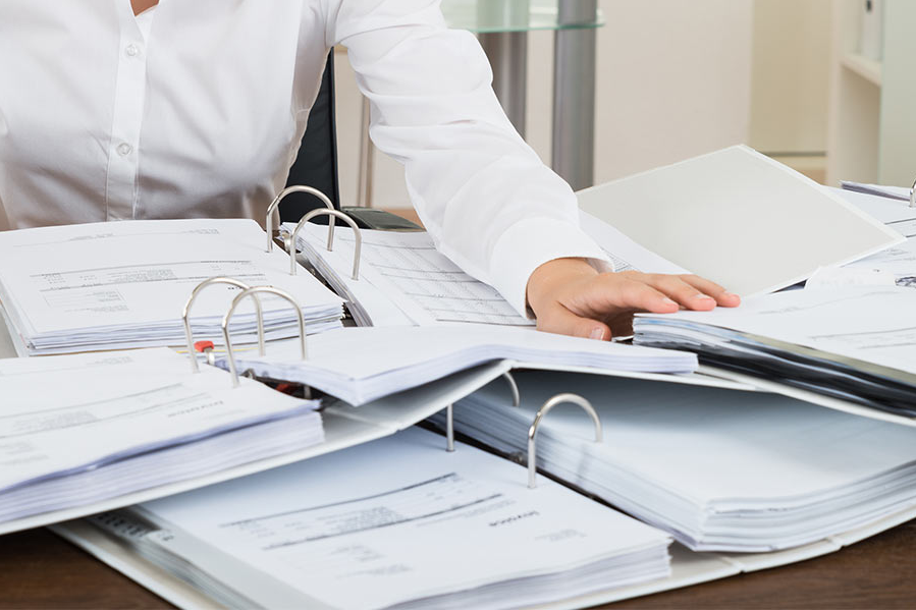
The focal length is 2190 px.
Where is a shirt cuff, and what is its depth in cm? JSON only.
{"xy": [536, 254], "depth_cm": 165.9}
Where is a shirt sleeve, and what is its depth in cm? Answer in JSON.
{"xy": [443, 107], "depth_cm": 194.7}
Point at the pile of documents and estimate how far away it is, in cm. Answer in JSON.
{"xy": [726, 456], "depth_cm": 130.7}
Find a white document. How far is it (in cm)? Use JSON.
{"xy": [46, 414], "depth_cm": 131.5}
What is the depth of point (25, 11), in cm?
210.6
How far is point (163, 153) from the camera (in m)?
2.155
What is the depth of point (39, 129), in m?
2.139
